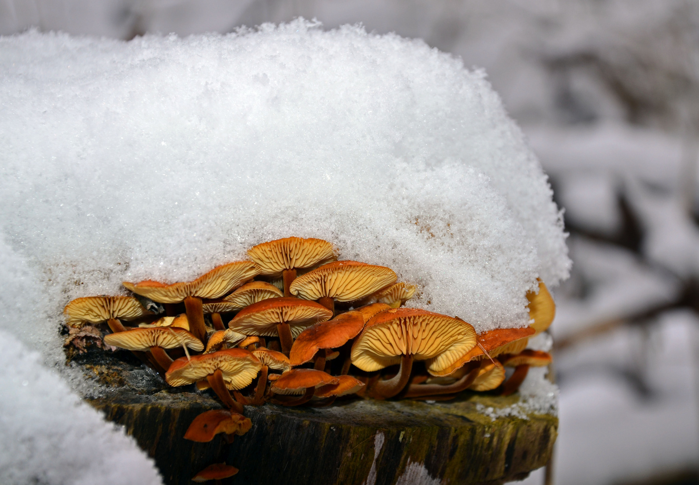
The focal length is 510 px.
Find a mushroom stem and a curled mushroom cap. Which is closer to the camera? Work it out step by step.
Mushroom stem: at (442, 388), depth ≈ 19.6 cm
Curled mushroom cap: at (198, 285), depth ≈ 14.9 cm
Comparison: 14.9 < 19.6
Closer to the camera: curled mushroom cap
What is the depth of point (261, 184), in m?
0.166
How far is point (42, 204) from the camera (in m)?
0.159
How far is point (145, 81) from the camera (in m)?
0.175
